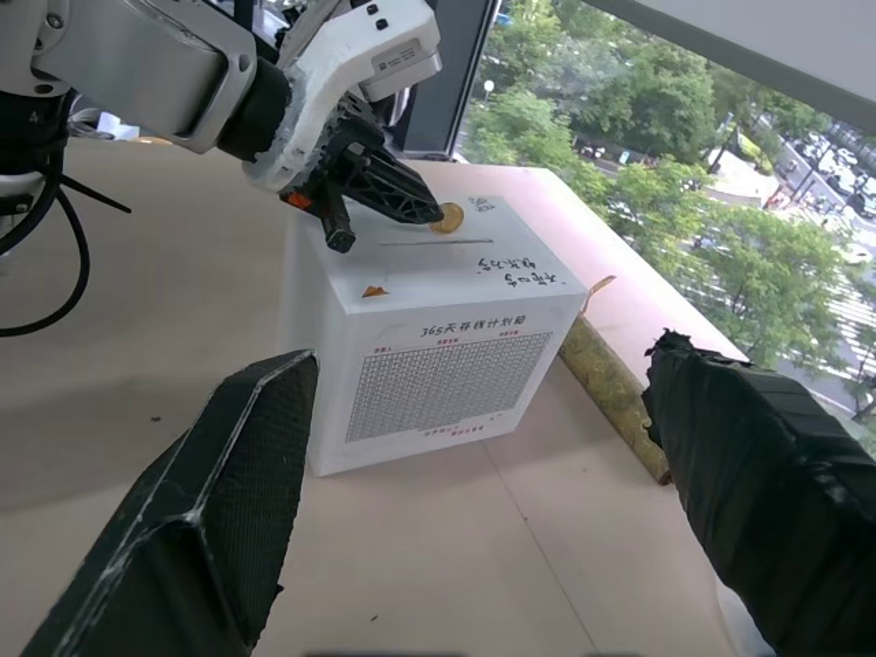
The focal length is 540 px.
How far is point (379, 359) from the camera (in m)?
0.319
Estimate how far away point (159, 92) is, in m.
0.234
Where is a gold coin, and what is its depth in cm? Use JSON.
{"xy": [455, 212], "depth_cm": 37.1}
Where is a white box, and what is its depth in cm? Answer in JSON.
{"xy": [435, 363], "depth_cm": 34.4}
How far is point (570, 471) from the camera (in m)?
0.420
